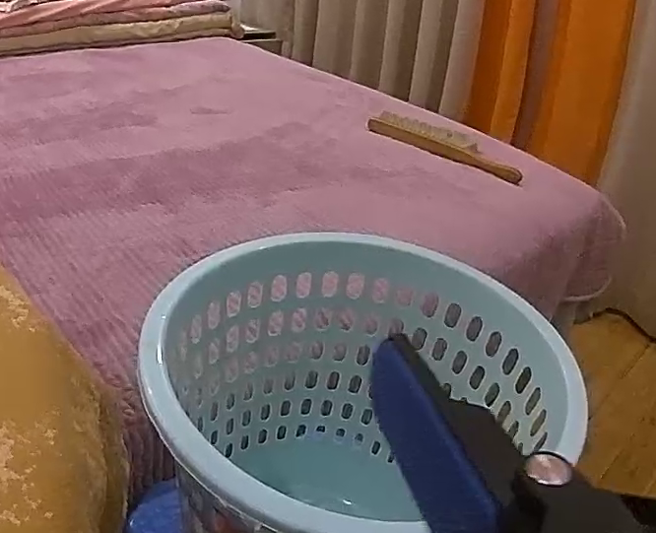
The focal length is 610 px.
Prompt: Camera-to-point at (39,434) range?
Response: 22.9 cm

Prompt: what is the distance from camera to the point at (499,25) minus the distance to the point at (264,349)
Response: 133.1 cm

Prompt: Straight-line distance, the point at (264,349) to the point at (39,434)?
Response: 24.8 cm

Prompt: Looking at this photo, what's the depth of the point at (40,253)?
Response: 66.9 cm

